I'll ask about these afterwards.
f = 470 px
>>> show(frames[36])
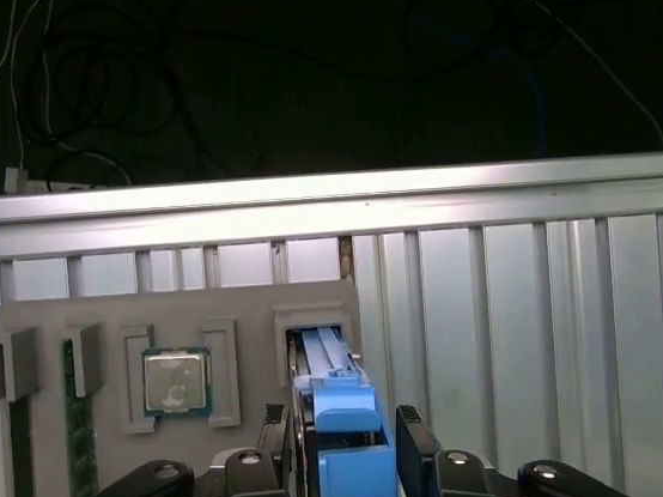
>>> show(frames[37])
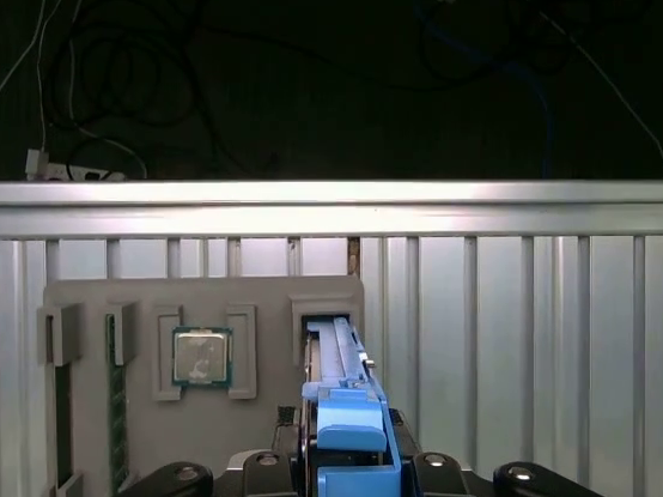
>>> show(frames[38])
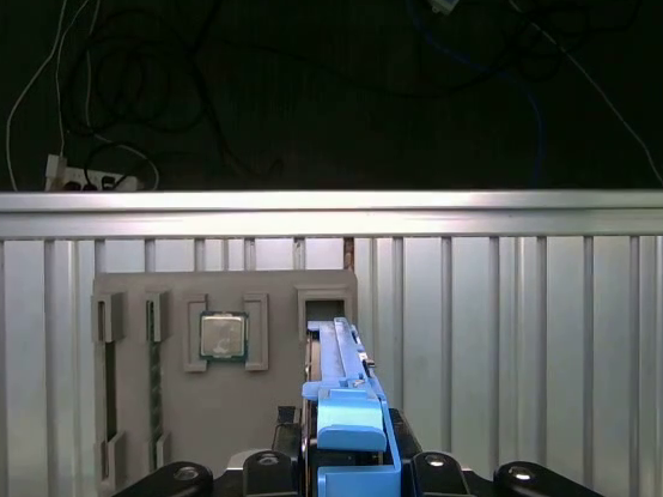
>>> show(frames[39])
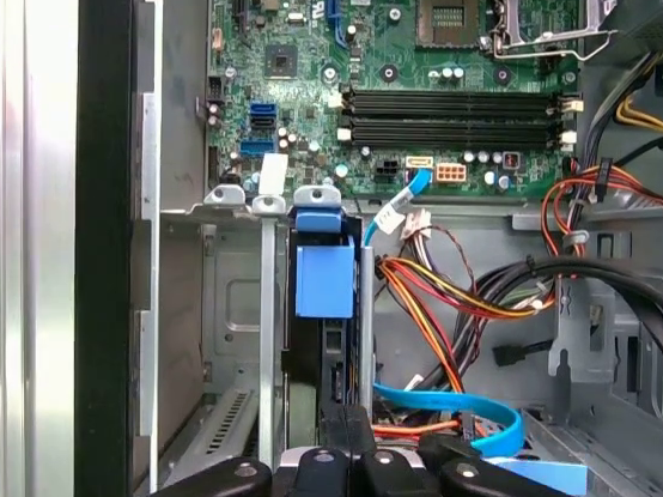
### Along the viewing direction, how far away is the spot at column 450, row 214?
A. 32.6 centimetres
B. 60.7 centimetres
A.

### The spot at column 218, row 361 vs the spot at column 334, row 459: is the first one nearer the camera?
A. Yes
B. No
B.

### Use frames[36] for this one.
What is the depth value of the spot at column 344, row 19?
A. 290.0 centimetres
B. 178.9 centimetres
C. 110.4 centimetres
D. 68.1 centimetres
C.

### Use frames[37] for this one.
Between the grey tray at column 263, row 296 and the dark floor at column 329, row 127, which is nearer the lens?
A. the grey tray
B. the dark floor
A.

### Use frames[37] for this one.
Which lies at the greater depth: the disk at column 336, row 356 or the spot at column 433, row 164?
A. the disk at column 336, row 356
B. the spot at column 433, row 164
B.

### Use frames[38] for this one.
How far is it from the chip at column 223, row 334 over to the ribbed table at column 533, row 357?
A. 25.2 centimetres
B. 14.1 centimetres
A.

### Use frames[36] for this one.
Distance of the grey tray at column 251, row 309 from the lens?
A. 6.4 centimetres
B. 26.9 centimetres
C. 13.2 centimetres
B.

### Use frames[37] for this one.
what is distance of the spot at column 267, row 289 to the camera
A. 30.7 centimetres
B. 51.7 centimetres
A.

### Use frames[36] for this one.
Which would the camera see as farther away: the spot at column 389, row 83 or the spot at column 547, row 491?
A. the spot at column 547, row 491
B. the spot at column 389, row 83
B.

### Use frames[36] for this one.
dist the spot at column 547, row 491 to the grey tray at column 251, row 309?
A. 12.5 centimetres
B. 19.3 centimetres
B.

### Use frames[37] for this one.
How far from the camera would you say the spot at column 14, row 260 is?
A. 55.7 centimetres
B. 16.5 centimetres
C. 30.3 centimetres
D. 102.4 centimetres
C.

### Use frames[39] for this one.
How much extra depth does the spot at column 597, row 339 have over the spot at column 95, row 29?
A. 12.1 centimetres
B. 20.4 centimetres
A.

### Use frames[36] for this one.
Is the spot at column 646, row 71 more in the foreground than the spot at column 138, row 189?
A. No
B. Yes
A.

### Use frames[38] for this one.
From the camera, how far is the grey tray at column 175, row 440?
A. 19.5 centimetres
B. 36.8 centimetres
B.

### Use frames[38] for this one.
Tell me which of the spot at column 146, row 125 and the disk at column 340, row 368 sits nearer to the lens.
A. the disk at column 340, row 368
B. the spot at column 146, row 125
A.

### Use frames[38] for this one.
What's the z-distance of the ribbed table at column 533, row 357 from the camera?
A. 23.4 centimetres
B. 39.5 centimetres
B.

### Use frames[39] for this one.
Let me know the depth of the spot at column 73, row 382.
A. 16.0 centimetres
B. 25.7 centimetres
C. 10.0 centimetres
A.

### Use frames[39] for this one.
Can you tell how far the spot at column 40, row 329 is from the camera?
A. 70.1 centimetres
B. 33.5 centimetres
B.

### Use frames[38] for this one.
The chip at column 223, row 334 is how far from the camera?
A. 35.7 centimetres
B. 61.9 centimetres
A.

